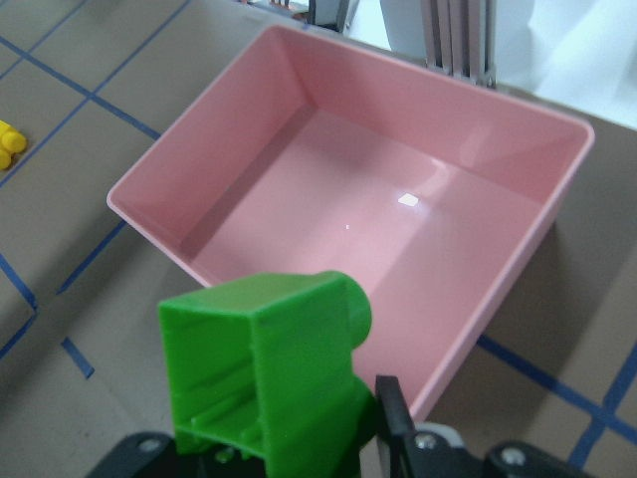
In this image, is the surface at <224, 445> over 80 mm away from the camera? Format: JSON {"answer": true}
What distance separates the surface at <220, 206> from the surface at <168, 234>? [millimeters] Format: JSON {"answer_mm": 62}
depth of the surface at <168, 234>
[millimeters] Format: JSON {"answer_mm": 473}
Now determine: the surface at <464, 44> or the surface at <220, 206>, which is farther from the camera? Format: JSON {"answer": "surface at <220, 206>"}
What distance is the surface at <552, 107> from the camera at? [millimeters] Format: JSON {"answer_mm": 439}
